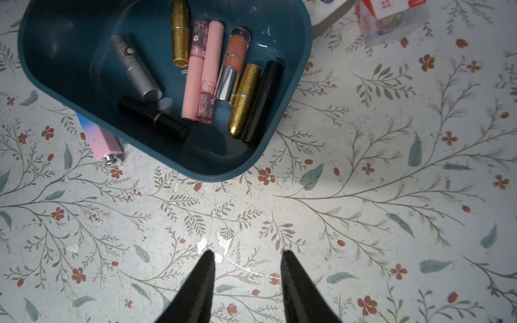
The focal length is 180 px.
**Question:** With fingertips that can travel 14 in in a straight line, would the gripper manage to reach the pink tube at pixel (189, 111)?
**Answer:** Yes.

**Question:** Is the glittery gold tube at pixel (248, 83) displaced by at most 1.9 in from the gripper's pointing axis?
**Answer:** No.

